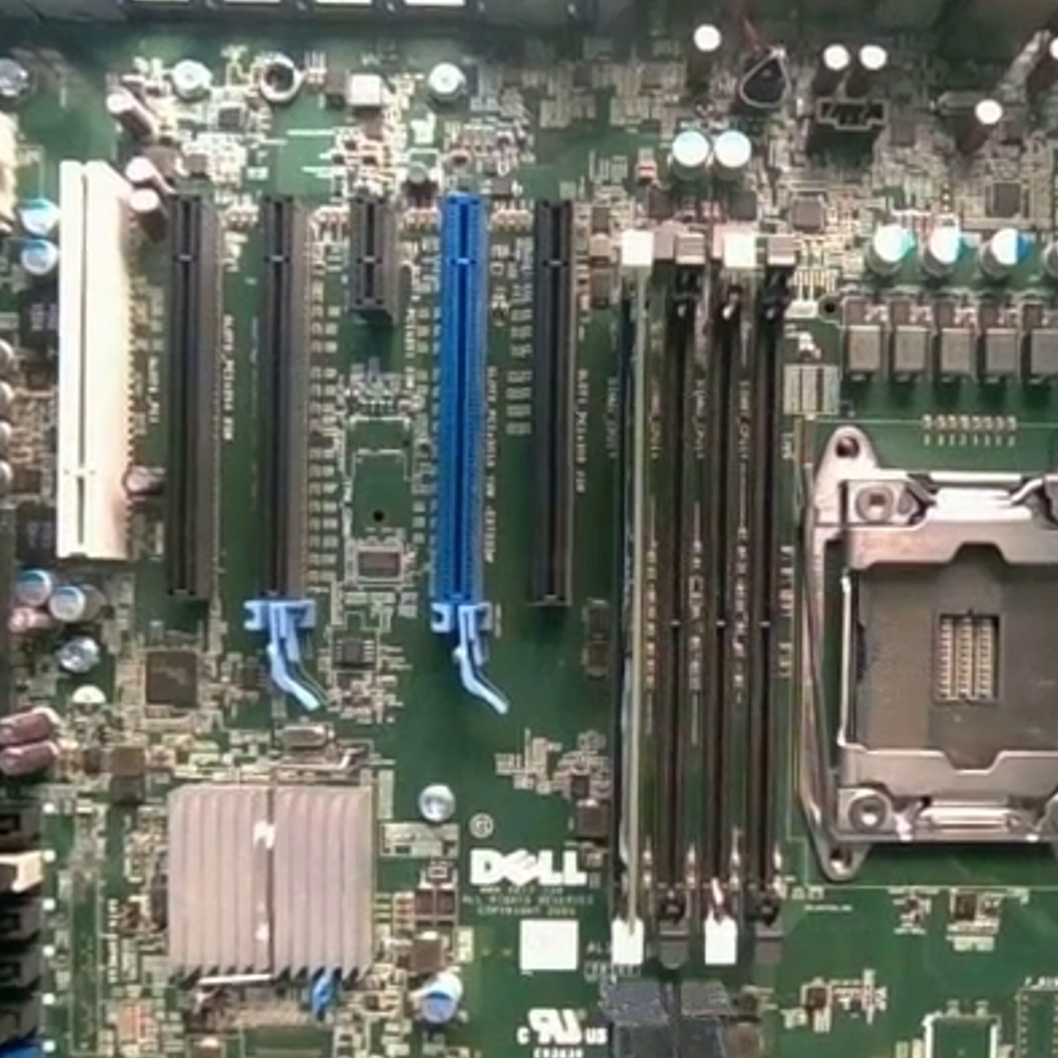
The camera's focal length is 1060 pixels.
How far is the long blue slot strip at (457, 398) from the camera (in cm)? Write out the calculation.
Physical size ≈ 11.0 cm
Opposite edges: (449, 195), (470, 692)
Apparent size = sqrt((470 - 449)^2 + (692 - 195)^2) = 497 px
Distance from the camera = focal length * physical size / apparent size = 1060 * 11.0 / 497 = 23.5 cm
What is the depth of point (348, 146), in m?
0.242
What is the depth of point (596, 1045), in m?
0.245
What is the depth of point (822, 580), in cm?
24.3
